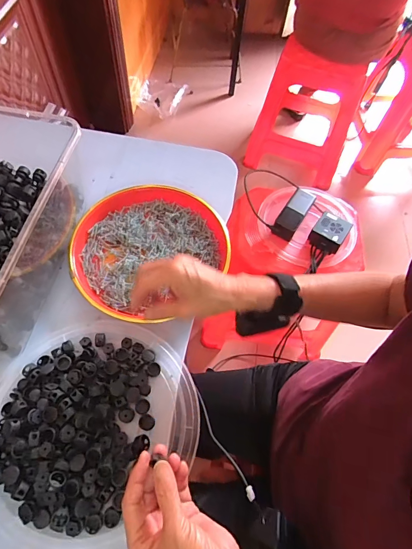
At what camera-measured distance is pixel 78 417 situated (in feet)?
1.212

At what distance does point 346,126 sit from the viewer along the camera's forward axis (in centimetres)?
140.5

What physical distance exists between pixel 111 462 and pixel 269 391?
1.064 ft

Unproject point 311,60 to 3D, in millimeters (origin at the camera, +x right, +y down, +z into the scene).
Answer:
(367, -749, 1192)

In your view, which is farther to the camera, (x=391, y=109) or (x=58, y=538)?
(x=391, y=109)

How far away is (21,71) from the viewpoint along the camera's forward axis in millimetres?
1062

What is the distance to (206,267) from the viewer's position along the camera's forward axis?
0.396 meters

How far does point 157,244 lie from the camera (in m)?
0.506

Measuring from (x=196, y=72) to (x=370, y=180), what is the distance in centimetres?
110.9

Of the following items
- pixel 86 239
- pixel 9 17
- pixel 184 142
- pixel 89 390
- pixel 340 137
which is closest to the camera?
pixel 89 390

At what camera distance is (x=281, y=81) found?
126.5cm

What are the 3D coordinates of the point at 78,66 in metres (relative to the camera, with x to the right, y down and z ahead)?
(-0.503, -0.821, 1.344)

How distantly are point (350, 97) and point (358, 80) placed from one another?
0.231 ft

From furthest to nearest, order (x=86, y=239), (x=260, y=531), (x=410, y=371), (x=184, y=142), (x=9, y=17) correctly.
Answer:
(x=184, y=142)
(x=9, y=17)
(x=86, y=239)
(x=260, y=531)
(x=410, y=371)

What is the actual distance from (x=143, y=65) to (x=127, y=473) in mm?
1983

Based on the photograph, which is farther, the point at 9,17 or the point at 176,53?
the point at 176,53

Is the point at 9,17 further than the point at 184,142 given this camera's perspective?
No

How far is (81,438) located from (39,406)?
2.64 inches

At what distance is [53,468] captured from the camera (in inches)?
13.59

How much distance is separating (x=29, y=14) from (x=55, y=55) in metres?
0.194

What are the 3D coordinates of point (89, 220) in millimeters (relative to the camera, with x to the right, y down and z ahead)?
(-176, -81, 516)

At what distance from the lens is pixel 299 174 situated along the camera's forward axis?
1.553 metres

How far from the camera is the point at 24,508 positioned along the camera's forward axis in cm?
33.9
